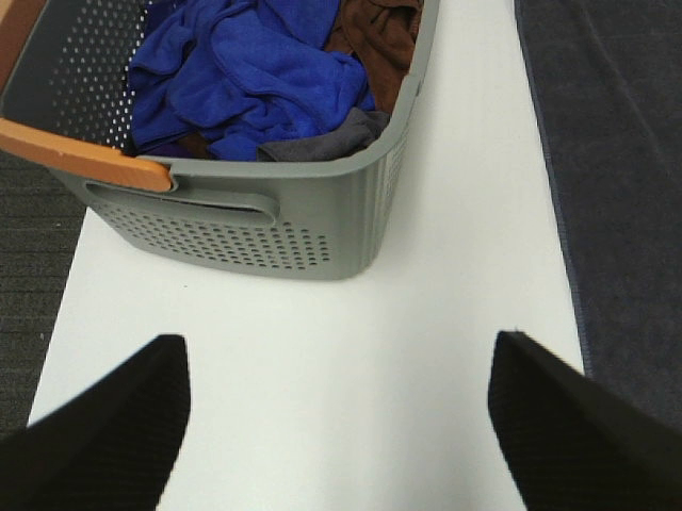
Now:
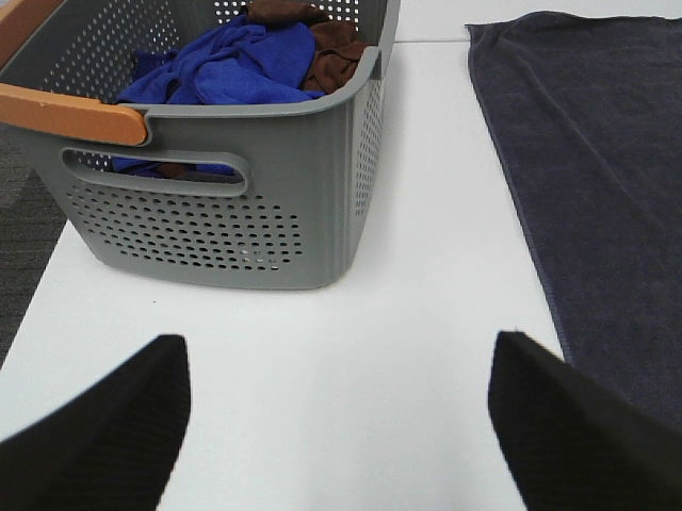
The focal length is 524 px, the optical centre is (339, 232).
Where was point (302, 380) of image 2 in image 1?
[328, 376]
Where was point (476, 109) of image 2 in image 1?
[519, 61]
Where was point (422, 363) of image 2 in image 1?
[443, 363]
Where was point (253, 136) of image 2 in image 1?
[281, 186]
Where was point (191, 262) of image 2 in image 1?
[219, 258]
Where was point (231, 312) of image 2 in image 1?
[260, 302]
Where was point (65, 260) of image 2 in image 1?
[95, 239]
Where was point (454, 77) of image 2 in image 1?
[497, 16]
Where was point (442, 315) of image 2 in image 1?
[466, 313]
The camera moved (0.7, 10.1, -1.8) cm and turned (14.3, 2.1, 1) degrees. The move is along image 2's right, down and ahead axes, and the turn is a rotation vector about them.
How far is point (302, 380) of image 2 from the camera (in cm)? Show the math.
In image 1: (328, 376)
Lens distortion: small
With the camera's turn undone = (328, 376) rotated by (-14.3, -2.1, -1) degrees = (310, 531)
Shift in y = 531 − 380 = 151 px
Pixels from centre = 531 − 232 = 299 px
Depth = (focal length × move down − pixels from centre × move ahead) ÷ shift = (524 × 10.1 − 299 × (-1.8)) ÷ 151 = (5292.4 − (-538.2)) ÷ 151 = 5830.6 ÷ 151 = 38.6 cm
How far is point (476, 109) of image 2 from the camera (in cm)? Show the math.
In image 1: (519, 61)
Lens distortion: small
With the camera's turn undone = (519, 61) rotated by (-14.3, -2.1, -1) degrees = (488, 196)
Shift in y = 196 − 109 = 87 px
Pixels from centre = 196 − 232 = -36 px
Depth = (focal length × move down − pixels from centre × move ahead) ÷ shift = (524 × 10.1 − (-36) × (-1.8)) ÷ 87 = (5292.4 − 64.8) ÷ 87 = 5227.6 ÷ 87 = 60.1 cm
